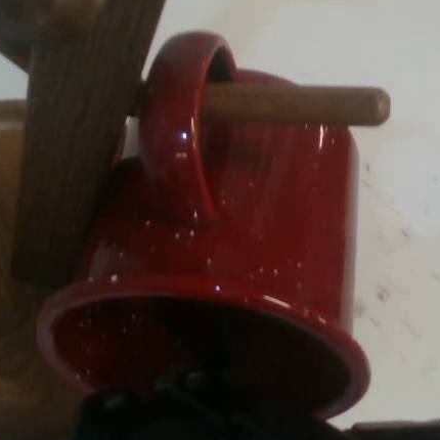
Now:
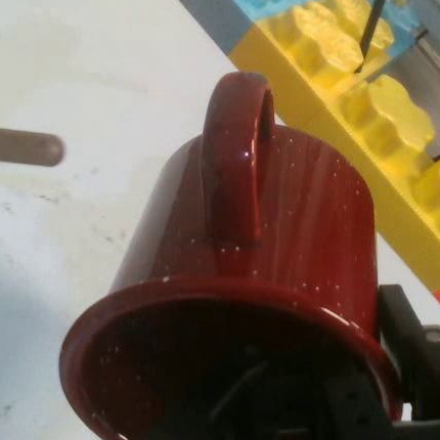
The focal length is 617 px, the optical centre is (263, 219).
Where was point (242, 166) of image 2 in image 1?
moved
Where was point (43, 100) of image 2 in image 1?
[289, 26]
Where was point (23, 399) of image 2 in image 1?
hidden
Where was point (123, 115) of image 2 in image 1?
[368, 31]
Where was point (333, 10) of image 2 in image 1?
out of view
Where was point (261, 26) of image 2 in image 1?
out of view
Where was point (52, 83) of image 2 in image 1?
[295, 5]
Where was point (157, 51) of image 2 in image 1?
out of view
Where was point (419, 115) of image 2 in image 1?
out of view
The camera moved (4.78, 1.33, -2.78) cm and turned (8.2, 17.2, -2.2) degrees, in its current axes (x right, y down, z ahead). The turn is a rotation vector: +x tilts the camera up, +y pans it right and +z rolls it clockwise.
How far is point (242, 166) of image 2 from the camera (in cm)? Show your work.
Match in image 1: it moved, so can't triangulate
Estimated depth ≈ 13.9 cm
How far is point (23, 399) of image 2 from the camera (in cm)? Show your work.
Match in image 1: hidden, so can't triangulate
Estimated depth ≈ 30.0 cm
